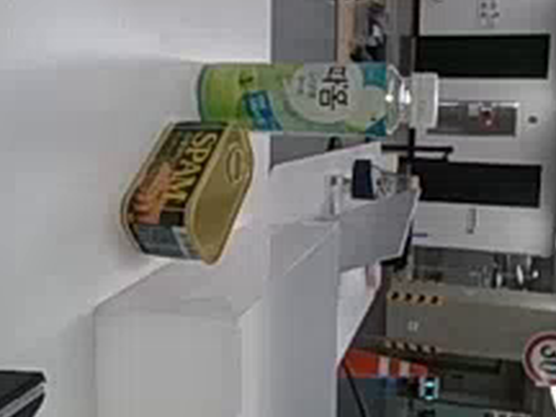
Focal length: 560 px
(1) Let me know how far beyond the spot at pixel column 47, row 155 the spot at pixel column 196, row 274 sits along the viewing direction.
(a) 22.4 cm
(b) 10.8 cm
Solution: b
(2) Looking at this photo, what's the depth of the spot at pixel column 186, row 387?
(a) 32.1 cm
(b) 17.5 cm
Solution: a
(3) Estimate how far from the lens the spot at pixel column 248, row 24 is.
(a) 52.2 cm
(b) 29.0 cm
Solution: a
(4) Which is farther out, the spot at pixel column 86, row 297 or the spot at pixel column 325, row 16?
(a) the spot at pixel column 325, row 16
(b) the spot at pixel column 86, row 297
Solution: a
